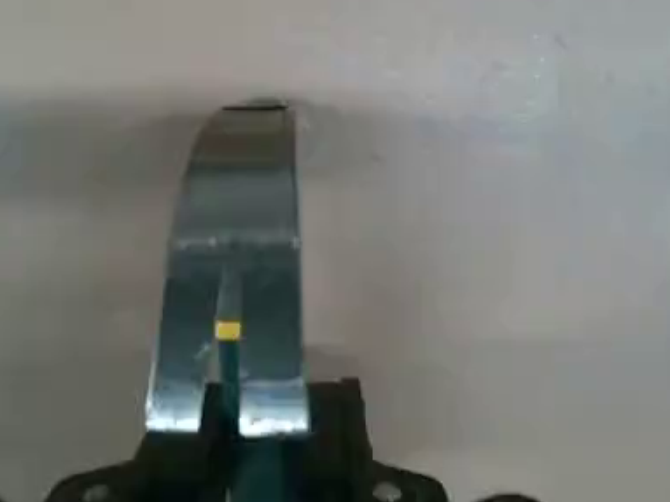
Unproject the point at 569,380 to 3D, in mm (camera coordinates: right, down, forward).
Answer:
(69, 38, 206)

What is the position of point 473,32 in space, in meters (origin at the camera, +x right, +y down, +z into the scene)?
(0.038, -0.061, 0.185)

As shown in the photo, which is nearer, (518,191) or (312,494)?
(312,494)

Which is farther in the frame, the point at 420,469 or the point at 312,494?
the point at 420,469

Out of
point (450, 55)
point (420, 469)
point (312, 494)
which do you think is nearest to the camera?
point (312, 494)

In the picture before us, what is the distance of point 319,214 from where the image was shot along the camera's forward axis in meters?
0.19

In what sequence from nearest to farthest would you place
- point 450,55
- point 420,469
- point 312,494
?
point 312,494 < point 450,55 < point 420,469

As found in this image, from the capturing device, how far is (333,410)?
12.9 cm

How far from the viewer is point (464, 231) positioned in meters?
0.20

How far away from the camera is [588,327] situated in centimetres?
20.3

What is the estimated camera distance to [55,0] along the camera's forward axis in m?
0.18

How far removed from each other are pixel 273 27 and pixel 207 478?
0.12 metres

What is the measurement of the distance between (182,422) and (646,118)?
0.15 metres

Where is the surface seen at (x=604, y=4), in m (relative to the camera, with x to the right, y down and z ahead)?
(0.075, -0.069, 0.186)

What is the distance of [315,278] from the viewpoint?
0.20m

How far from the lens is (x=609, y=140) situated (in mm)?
193

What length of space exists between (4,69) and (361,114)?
0.326 ft

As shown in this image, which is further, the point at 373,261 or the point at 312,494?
the point at 373,261

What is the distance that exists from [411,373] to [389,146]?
0.07 metres

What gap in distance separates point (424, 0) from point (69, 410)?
155mm

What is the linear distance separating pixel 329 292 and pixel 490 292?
0.05 m

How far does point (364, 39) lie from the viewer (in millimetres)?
184

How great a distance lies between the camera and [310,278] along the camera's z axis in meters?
0.20
